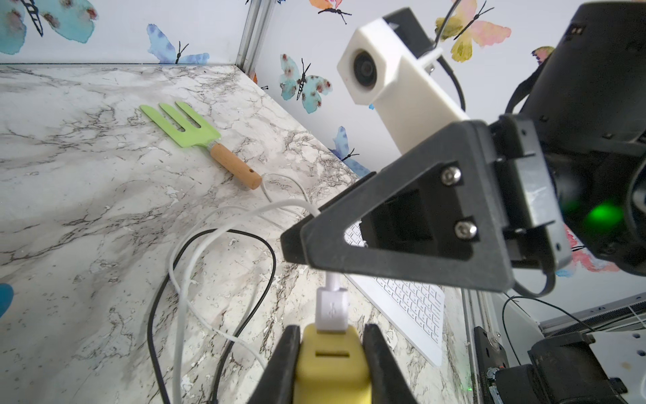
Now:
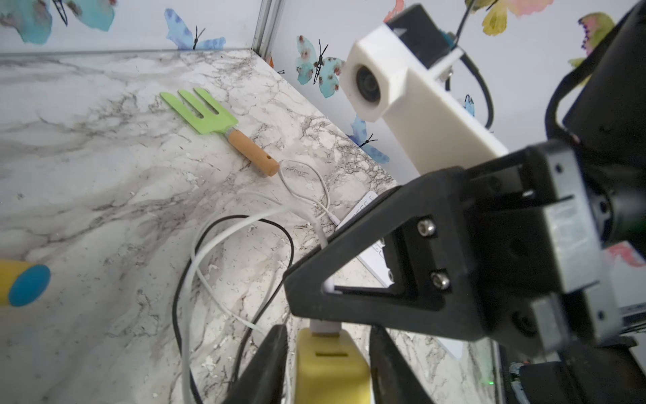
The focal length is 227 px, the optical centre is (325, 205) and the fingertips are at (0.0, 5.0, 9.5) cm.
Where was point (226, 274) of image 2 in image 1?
[206, 289]
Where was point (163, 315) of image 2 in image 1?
[137, 334]
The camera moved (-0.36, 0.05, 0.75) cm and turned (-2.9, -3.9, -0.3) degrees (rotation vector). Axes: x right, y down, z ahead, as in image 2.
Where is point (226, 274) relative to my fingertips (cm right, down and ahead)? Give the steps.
In image 1: (206, 289)
Lens distortion: small
Corrected for the turn = (206, 289) rotated by (2.9, 3.9, 0.3) degrees = (226, 273)
Shift in y = 273 - 274 = -1 px, too small to triangulate
Depth by eye ~ 23.4 cm
Right of the camera ~ -10.2 cm
Down from the camera ~ 6.7 cm
From the fingertips = (right, down, depth) - fingertips = (-10.2, 6.7, 23.4) - (0.0, 5.0, 9.5) = (-10.2, 1.7, 13.9) cm
Between the fingers? no
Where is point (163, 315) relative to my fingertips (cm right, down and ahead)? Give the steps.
In image 1: (137, 334)
Lens distortion: small
Corrected for the turn = (137, 334) rotated by (2.9, 3.9, 0.3) degrees = (165, 312)
Shift in y = 312 - 315 = -3 px, too small to triangulate
Depth by eye ~ 19.1 cm
Right of the camera ~ -13.7 cm
Down from the camera ~ 8.7 cm
From the fingertips = (right, down, depth) - fingertips = (-13.7, 8.7, 19.1) - (0.0, 5.0, 9.5) = (-13.7, 3.7, 9.6) cm
Between the fingers? no
